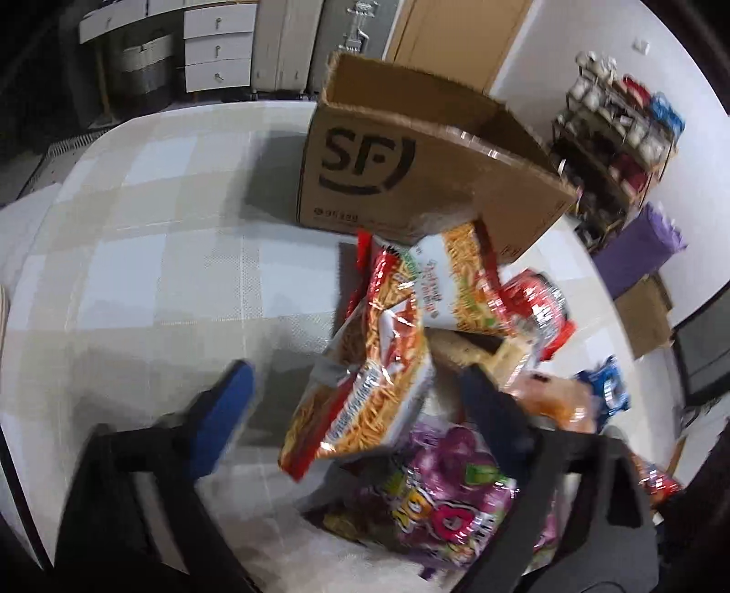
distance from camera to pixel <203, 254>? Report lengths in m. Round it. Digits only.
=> 0.18
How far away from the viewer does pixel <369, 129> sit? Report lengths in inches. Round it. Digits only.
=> 5
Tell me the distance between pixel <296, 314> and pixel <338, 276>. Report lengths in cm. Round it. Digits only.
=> 4
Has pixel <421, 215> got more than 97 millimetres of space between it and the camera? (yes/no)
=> yes
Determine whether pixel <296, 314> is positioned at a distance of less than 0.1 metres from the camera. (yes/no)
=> no
